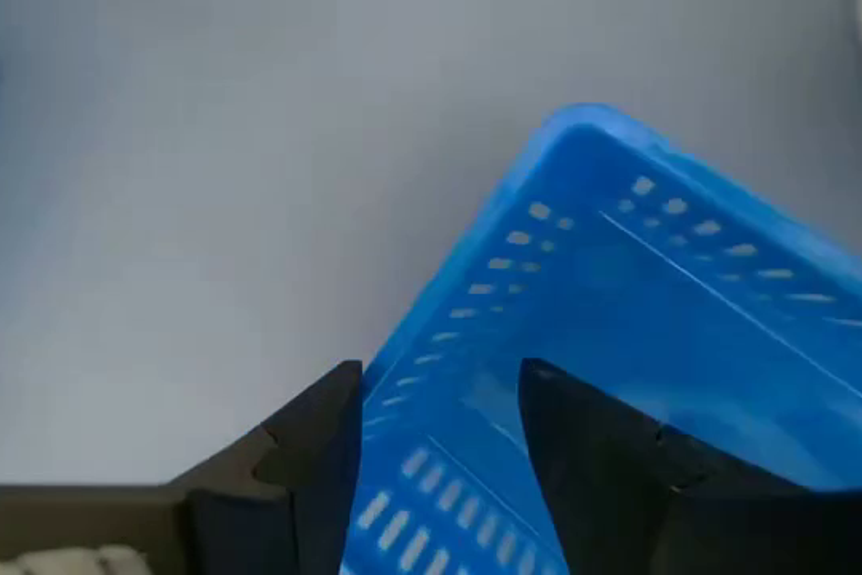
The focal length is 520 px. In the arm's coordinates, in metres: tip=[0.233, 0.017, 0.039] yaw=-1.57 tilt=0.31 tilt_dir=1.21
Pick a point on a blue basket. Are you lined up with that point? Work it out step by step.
Blue basket: pixel (628, 272)
Where the gripper would land: (454, 353)
Gap right in the image ≈ 0.041 m
Gap up in the image ≈ 0.015 m
Image right, in the arm's axes = (cos(yaw), sin(yaw)) = (cos(-1.57), sin(-1.57)) = (0.001, -1.000)
Image up, in the arm's axes = (-sin(yaw), cos(yaw)) = (1.000, 0.001)
Move = gap right · image right + gap up · image up = 0.041 · (0.001, -1.000) + 0.015 · (1.000, 0.001) = (0.015, -0.041) m
Target = tip + move = (0.233, 0.017) + (0.015, -0.041) = (0.248, -0.024) m
Length of the move = √(0.015² + (-0.041)²) = 0.044 m
Lined up (within 0.02 m)? 0.044 ≥ 0.02, so no
